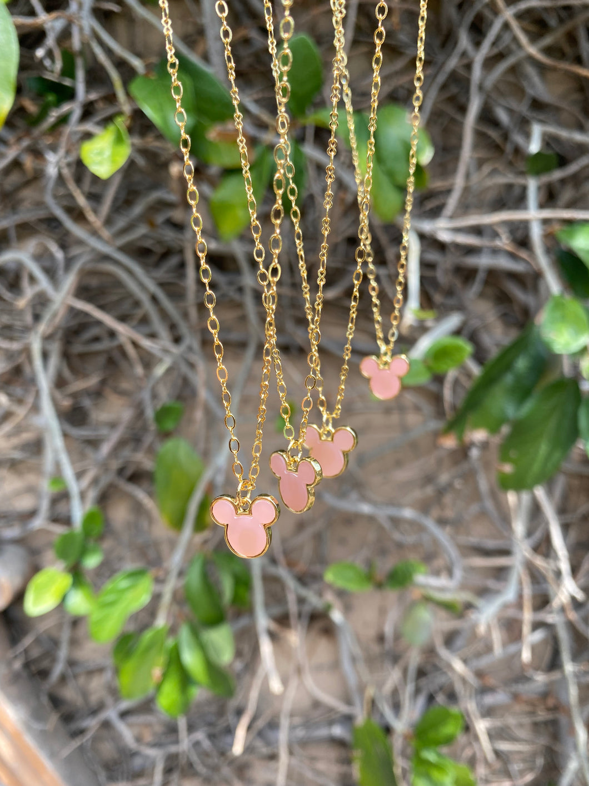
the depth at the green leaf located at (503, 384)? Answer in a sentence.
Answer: From the viewpoint of this photo, the green leaf located at (503, 384) is 217 mm away.
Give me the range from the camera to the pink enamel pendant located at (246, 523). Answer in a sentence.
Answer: The estimated depth of the pink enamel pendant located at (246, 523) from the camera is 133 mm.
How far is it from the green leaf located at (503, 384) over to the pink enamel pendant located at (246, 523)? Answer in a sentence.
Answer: The vector from the green leaf located at (503, 384) to the pink enamel pendant located at (246, 523) has a length of 117 mm.
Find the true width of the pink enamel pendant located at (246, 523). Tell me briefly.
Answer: The pink enamel pendant located at (246, 523) measures 13 mm across.
